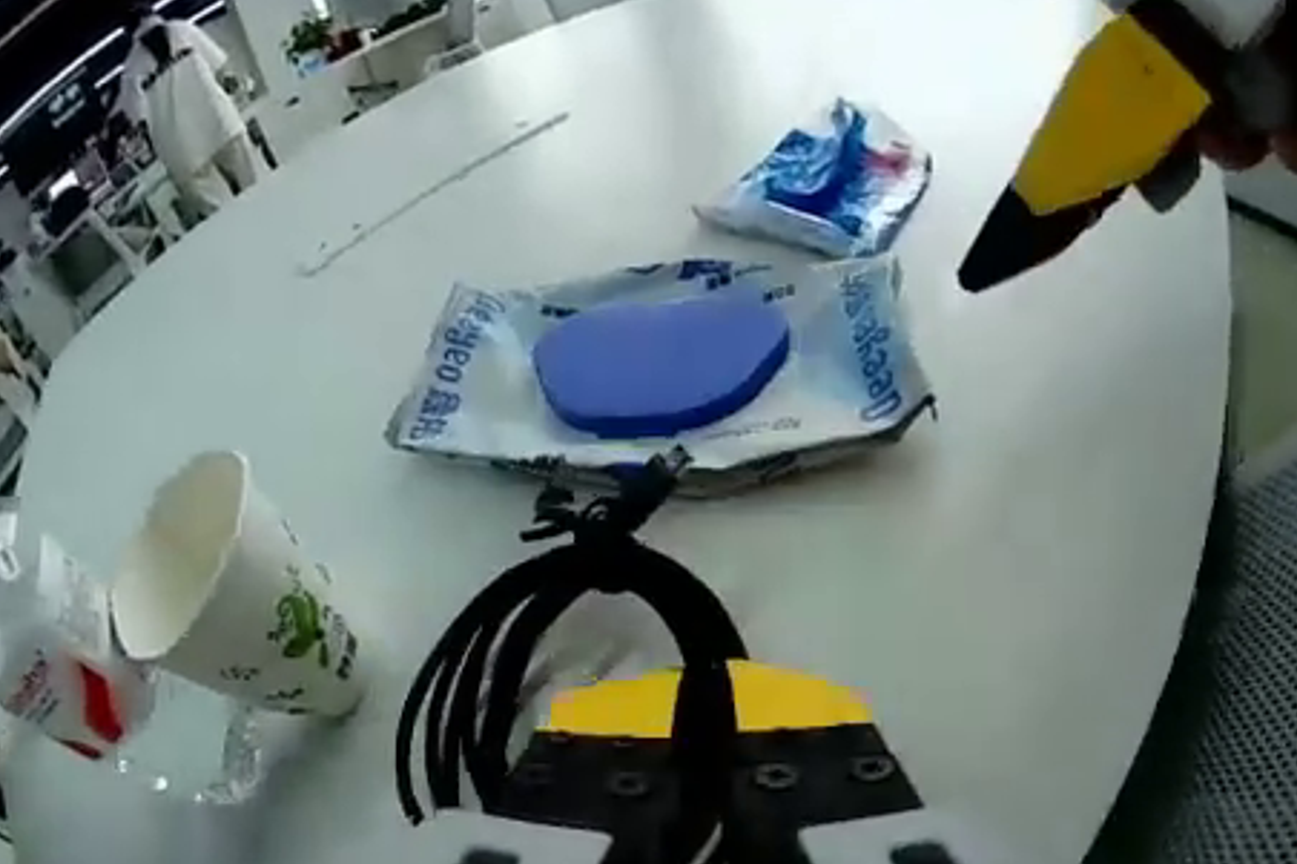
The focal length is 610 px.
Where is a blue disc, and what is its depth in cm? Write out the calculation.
Pixel: (661, 365)
Edge pixels: (542, 379), (787, 352)
Size in the image = √((787 − 542)² + (379 − 352)²) = 246 px
Actual size ≈ 10.1 cm
Depth = focal length × actual size ÷ size in the image = 610 × 10.1 ÷ 246 = 25.0 cm
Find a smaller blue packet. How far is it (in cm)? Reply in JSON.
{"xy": [827, 182], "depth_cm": 31.4}
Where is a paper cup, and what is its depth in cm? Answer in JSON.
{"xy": [230, 584], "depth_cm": 11.6}
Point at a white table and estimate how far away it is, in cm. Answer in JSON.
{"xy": [1034, 549], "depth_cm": 17.1}
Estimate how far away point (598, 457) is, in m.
0.209
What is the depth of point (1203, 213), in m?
0.283
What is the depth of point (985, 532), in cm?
18.0
